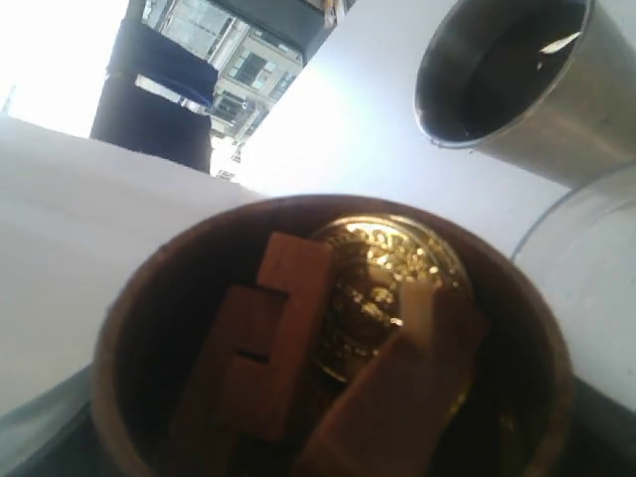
### Point [518, 238] and point [603, 349]: which one is nearer to the camera?
Point [603, 349], I think.

### Camera distance of point [197, 126]?
Somewhere near 139.7cm.

### If I'm looking through this camera, how far away is point [254, 42]?
Roughly 304.4cm from the viewpoint.

### depth from camera for point [220, 20]
Around 307.1cm.

### How much distance separates the camera from point [608, 145]?
Around 22.2cm.

### what depth is point [307, 389] at
It's roughly 8.3cm from the lens.

